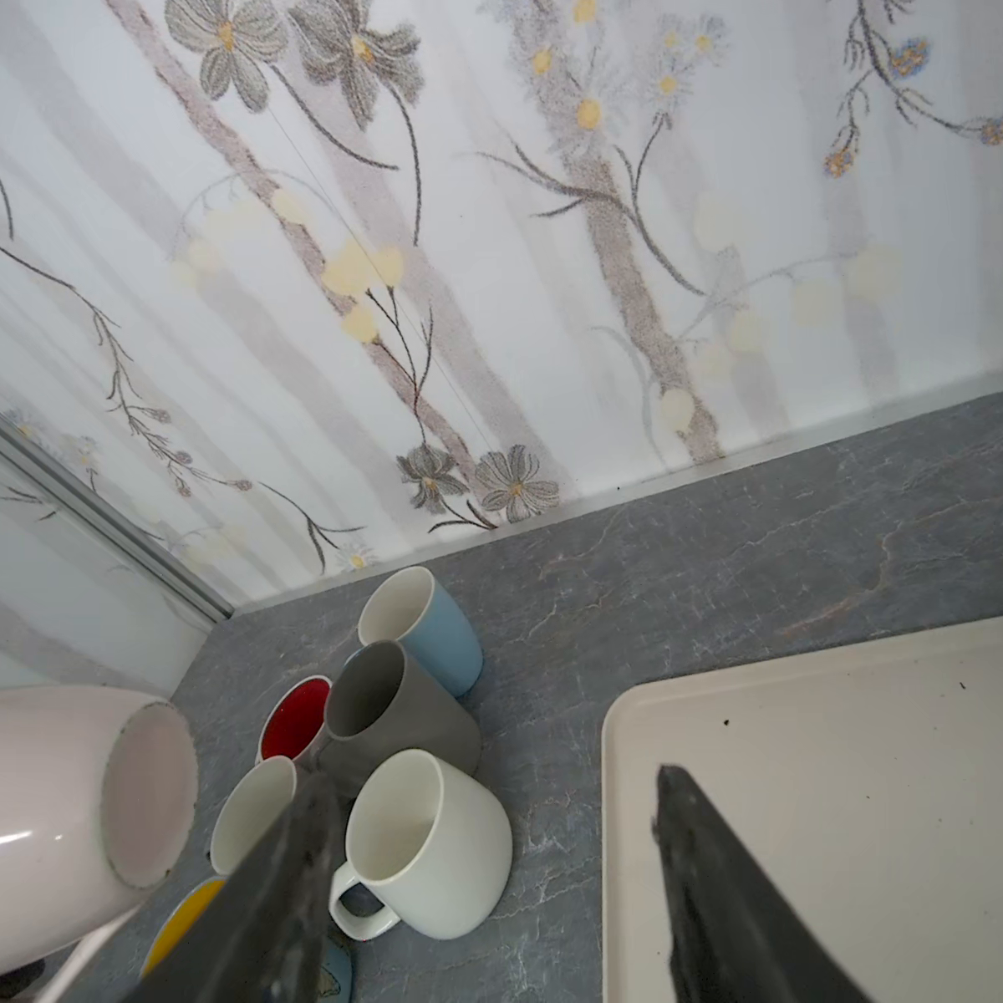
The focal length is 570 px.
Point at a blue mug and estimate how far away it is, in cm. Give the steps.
Location: (416, 603)
Edge pixels: (374, 594), (483, 656)
Size in pixels = √((483 - 374)² + (656 - 594)²) = 125 px
Actual size ≈ 11.7 cm
Depth = focal length · actual size / size in pixels = 570 · 11.7 / 125 = 53.4 cm
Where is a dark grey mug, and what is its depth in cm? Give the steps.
Location: (371, 694)
Edge pixels: (325, 726), (455, 701)
Size in pixels = √((455 - 325)² + (726 - 701)²) = 132 px
Actual size ≈ 10.3 cm
Depth = focal length · actual size / size in pixels = 570 · 10.3 / 132 = 44.5 cm
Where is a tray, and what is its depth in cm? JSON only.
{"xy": [979, 868], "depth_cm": 27.8}
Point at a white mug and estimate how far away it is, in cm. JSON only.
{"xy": [438, 875], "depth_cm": 35.7}
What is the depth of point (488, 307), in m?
0.554
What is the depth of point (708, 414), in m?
0.574
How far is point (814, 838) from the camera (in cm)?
32.2
